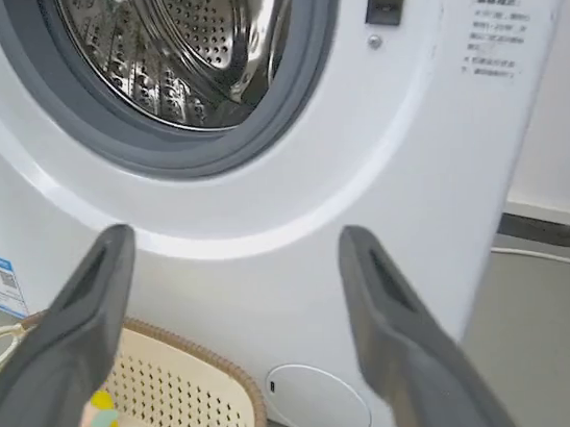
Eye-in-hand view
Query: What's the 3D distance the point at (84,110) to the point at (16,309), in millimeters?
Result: 358 millimeters or so.
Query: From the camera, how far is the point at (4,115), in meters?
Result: 0.521 meters.
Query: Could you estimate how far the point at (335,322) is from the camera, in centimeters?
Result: Approximately 47.1 centimeters.
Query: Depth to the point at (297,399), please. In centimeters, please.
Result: The point at (297,399) sits about 55.1 centimeters away.
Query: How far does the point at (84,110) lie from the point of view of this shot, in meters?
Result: It's 0.501 meters away.
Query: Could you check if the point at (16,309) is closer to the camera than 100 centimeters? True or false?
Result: True
